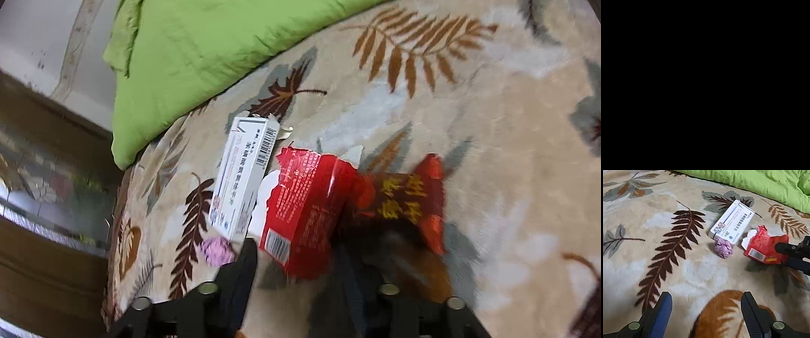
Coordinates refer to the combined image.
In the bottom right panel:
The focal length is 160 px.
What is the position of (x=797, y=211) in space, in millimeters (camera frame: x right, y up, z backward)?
(327, 153, -480)

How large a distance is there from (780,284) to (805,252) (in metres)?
0.087

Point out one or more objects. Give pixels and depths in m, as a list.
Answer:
- white box (731, 222): 0.291 m
- purple wad (723, 248): 0.247 m

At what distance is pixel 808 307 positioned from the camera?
23.3 cm

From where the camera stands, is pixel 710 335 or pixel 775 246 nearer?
pixel 710 335

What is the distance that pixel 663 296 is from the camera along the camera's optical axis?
0.116 meters

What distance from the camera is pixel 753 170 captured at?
1.500 ft

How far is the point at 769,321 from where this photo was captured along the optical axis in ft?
0.253

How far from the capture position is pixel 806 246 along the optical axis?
7.05 inches

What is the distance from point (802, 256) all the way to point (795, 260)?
0.052 m

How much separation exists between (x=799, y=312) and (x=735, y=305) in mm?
124

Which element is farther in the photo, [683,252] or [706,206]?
[706,206]

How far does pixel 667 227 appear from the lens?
260mm

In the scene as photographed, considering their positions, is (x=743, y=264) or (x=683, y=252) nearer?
(x=683, y=252)

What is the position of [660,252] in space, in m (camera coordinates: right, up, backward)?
(-0.069, 0.003, -0.227)

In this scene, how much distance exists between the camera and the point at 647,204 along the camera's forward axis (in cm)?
26.5

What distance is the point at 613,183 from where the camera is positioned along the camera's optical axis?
29.7 centimetres

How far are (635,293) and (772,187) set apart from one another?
1.615 ft
